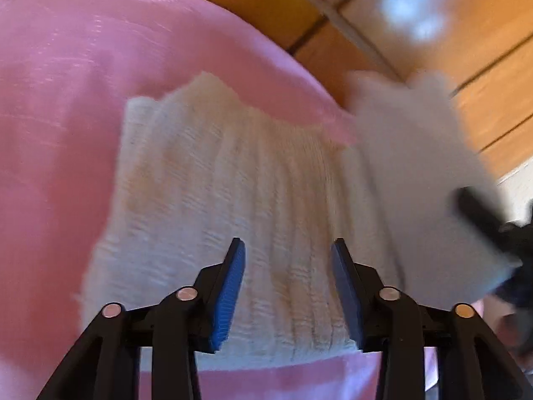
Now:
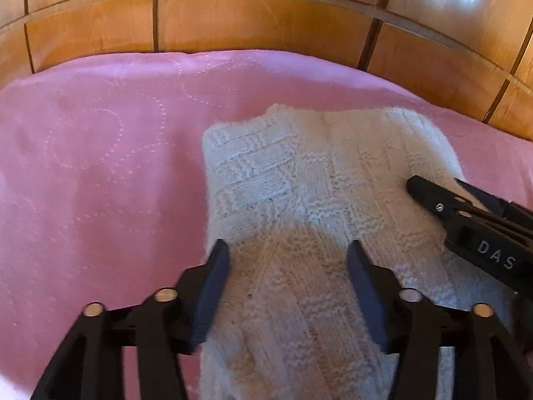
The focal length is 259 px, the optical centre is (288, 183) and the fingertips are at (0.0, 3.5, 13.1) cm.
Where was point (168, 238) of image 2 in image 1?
[67, 155]
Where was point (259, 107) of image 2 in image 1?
[185, 54]
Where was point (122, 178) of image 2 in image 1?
[39, 83]
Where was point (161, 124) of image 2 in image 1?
[92, 40]
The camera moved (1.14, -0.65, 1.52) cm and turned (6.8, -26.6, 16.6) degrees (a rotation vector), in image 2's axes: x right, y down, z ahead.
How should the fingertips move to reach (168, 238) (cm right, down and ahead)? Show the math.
In image 1: (67, 155)
Lens distortion: too large to triangulate
Estimated depth ≈ 18.1 cm
Right of the camera ≈ -9.3 cm
Down from the camera ≈ 4.3 cm
From the fingertips = (right, down, depth) - fingertips = (-9.3, 4.3, 18.1) - (0.0, 3.5, 13.1) = (-9.3, 0.8, 5.0) cm
Between the fingers? no
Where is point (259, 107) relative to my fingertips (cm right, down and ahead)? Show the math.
In image 1: (185, 54)
Lens distortion: too large to triangulate
Estimated depth ≈ 31.4 cm
Right of the camera ≈ -3.7 cm
Down from the camera ≈ -9.5 cm
From the fingertips = (right, down, depth) - fingertips = (-3.7, -9.5, 31.4) - (0.0, 3.5, 13.1) = (-3.7, -13.0, 18.3) cm
Between the fingers? no
